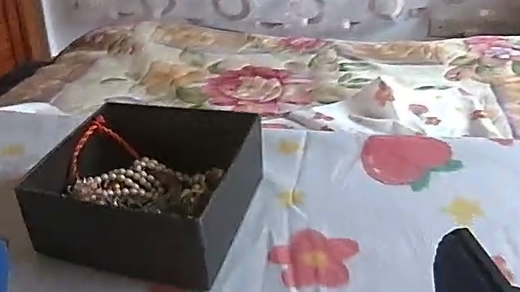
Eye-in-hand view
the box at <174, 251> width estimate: 14.2 centimetres
